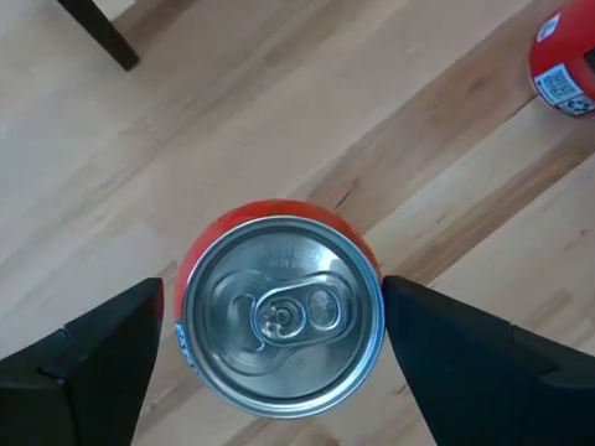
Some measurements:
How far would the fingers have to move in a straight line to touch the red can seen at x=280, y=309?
0.006 m.
